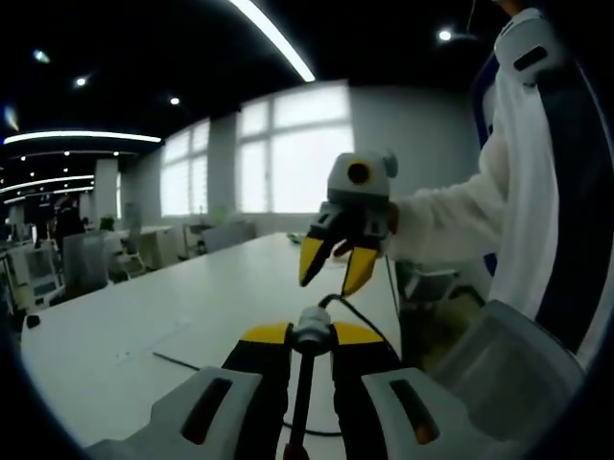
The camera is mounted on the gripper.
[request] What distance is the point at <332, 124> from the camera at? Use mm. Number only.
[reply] 2304
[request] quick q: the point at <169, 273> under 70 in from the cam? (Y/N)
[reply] Y.
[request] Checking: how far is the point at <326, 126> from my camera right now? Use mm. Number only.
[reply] 2333
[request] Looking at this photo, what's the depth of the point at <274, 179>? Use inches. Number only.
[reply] 105.3
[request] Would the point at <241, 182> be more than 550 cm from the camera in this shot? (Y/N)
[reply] N.
